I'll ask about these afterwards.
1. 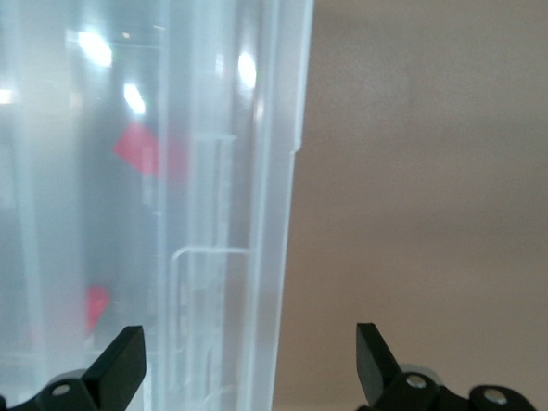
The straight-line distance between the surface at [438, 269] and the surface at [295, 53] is 27.2cm.
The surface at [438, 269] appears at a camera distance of 39.2cm.
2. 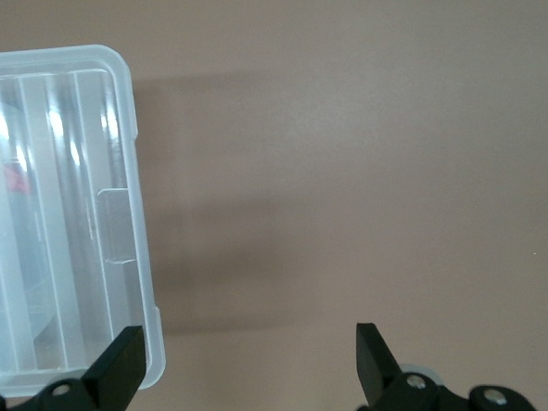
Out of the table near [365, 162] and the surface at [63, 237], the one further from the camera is the table near [365, 162].
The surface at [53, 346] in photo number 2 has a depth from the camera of 43.4cm.
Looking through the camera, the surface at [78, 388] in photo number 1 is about 10.5cm away.
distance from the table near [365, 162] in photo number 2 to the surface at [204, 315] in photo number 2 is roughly 36.9cm
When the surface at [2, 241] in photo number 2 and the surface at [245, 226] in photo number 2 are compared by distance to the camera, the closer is the surface at [2, 241] in photo number 2.
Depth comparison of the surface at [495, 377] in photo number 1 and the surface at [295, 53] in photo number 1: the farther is the surface at [495, 377] in photo number 1.
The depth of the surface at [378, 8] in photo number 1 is 31.9cm.
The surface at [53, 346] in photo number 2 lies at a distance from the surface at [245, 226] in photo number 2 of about 30.1cm.
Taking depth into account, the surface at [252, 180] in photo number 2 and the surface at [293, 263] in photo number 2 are 15.3cm apart.
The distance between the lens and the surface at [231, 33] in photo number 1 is 31.1cm.
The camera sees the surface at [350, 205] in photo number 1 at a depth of 36.4cm.
